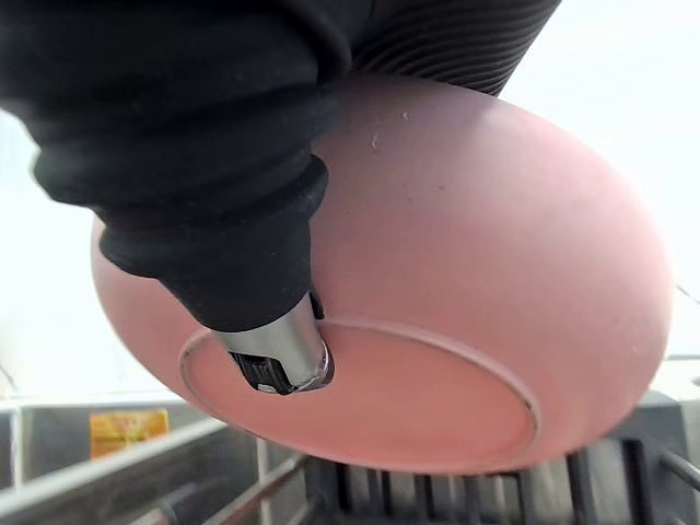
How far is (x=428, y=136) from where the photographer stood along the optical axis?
7.9cm

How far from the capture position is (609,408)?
107mm

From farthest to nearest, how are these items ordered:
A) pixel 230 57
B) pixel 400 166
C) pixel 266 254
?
pixel 400 166
pixel 266 254
pixel 230 57

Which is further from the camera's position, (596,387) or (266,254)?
(596,387)

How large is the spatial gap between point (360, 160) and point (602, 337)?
82mm

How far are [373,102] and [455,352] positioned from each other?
6.5 centimetres

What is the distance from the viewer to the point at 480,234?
0.08 meters

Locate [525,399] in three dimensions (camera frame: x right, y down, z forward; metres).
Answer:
(0.057, 0.038, 0.102)

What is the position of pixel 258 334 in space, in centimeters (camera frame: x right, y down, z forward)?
(-1.8, 1.3, 7.4)

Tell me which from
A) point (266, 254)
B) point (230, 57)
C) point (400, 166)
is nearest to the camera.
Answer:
point (230, 57)

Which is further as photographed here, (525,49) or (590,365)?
(590,365)

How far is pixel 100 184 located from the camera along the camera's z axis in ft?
0.15

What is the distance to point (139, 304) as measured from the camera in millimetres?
105

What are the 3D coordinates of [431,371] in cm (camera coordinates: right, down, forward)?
(2.5, 2.6, 9.2)

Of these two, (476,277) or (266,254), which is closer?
(266,254)

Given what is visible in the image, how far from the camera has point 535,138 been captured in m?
0.08

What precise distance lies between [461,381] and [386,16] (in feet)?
0.29

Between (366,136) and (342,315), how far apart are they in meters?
0.04

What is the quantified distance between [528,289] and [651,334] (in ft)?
0.17

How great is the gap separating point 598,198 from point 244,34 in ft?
0.28

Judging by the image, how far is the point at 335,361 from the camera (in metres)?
0.10

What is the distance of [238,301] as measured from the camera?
0.219 feet

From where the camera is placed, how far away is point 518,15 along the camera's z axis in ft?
0.21
